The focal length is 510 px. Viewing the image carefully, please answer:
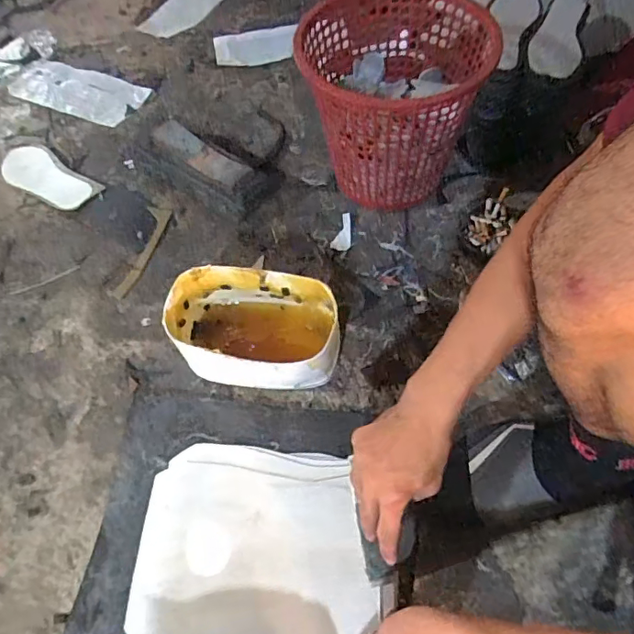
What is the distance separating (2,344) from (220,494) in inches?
15.55

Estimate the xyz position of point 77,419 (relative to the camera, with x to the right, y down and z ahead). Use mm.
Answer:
(-309, 131, 674)

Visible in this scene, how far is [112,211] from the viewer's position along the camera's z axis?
0.85 m

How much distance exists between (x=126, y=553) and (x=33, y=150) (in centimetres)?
72.0

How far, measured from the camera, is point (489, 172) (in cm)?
83.6

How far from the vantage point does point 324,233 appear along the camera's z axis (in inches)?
31.42

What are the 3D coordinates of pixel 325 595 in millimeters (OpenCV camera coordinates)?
(9, 285, 537)

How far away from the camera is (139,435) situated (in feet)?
2.10

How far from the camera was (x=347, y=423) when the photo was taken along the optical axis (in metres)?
0.64

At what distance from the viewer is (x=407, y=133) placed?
63.6 centimetres

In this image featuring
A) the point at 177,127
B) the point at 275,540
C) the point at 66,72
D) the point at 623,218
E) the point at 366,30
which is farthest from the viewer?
the point at 66,72

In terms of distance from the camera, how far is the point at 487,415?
2.018 ft

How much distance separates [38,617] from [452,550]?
45.2 centimetres

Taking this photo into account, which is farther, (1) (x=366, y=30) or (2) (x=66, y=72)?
(2) (x=66, y=72)

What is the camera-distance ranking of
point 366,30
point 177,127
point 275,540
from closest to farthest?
point 275,540, point 366,30, point 177,127

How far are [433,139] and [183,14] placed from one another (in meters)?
0.83

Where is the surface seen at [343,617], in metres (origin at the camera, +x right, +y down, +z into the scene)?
(0.027, 0.300, 0.523)

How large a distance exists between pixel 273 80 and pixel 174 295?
594 millimetres

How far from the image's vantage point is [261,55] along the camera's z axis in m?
1.01

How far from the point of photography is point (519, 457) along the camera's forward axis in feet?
1.76

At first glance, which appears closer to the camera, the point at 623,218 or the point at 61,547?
the point at 623,218

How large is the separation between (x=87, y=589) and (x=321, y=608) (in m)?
0.25

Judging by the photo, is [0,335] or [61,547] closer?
[61,547]
